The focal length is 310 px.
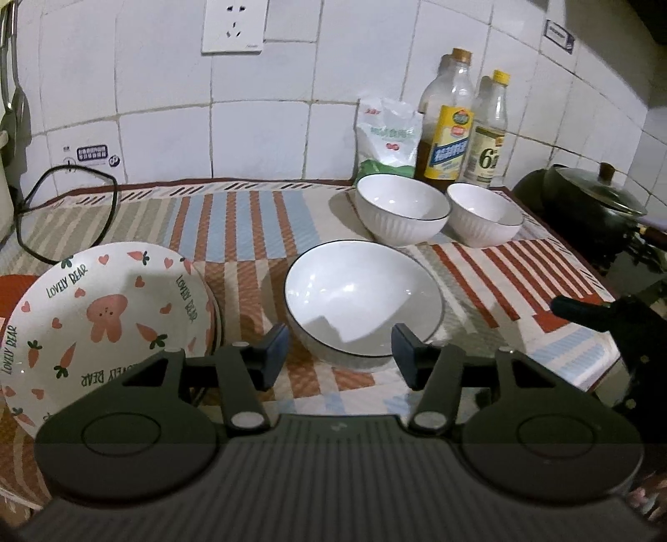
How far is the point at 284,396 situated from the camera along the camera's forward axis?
211mm

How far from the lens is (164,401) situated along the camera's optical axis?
6.1 centimetres

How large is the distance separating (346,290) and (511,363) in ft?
0.648

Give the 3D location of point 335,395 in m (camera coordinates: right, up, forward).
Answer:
(-0.001, -0.103, 0.218)

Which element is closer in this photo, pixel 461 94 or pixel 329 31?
pixel 329 31

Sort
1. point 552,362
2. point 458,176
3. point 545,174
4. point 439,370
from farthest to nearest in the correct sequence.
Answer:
1. point 545,174
2. point 458,176
3. point 552,362
4. point 439,370

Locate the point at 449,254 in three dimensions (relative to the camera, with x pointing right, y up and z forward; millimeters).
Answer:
(144, 4, 382)

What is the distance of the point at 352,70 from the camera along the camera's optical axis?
418 mm

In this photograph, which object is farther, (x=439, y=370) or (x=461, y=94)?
(x=461, y=94)

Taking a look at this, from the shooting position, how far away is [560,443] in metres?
0.043

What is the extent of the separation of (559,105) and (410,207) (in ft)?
1.759

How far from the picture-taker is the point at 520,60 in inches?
17.68

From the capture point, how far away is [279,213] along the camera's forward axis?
408mm

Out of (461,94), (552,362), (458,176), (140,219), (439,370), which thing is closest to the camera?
(439,370)

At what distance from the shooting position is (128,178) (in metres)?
0.416

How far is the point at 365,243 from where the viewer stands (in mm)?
267

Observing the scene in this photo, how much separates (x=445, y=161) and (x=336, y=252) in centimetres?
32.8

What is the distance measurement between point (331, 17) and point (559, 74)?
1.760 ft

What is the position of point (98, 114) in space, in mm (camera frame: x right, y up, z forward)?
(-365, 219, 334)

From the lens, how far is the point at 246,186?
45.2 cm

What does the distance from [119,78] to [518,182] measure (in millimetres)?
832

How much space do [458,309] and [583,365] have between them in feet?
0.563
